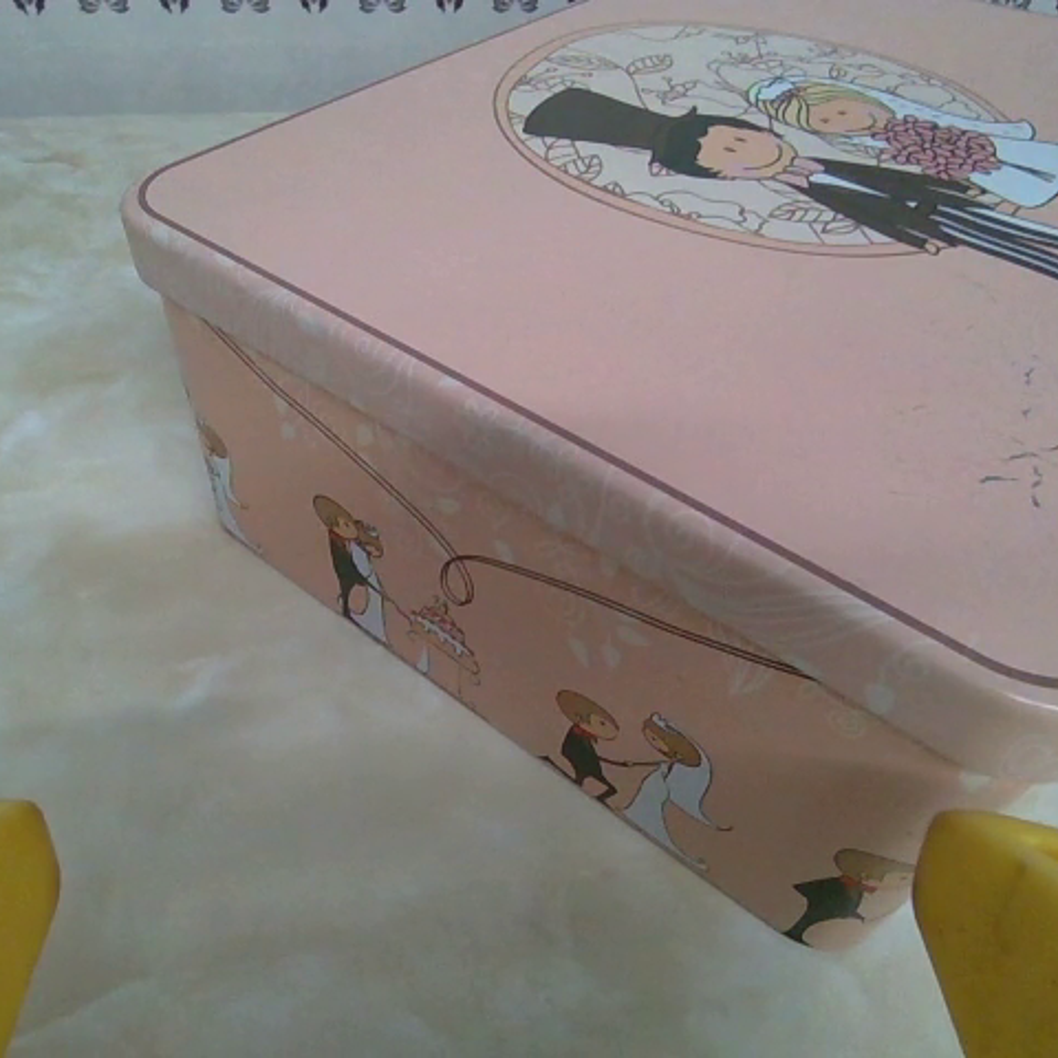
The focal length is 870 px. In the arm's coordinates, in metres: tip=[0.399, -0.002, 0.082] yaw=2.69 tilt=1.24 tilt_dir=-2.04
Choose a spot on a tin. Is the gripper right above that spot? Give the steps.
Tin: pixel (713, 397)
Spot straight below the gripper: (459, 1039)
Error right in the picture ~ 0.031 m
Error up in the picture ~ 0.058 m
Picture right, in the arm's axes = (cos(yaw), sin(yaw)) = (cos(2.69), sin(2.69)) = (-0.900, 0.436)
Picture up, in the arm's axes = (-sin(yaw), cos(yaw)) = (-0.436, -0.900)
Move = error right * picture right + error up * picture up = 0.031 * (-0.900, 0.436) + 0.058 * (-0.436, -0.900) = (-0.053, -0.039) m
Goal = tip + move = (0.399, -0.002) + (-0.053, -0.039) = (0.346, -0.041) m
Distance to move = sqrt((-0.053)**2 + (-0.039)**2) = 0.066 m
Lined up (within 0.02 m)? 0.066 >= 0.02, so no
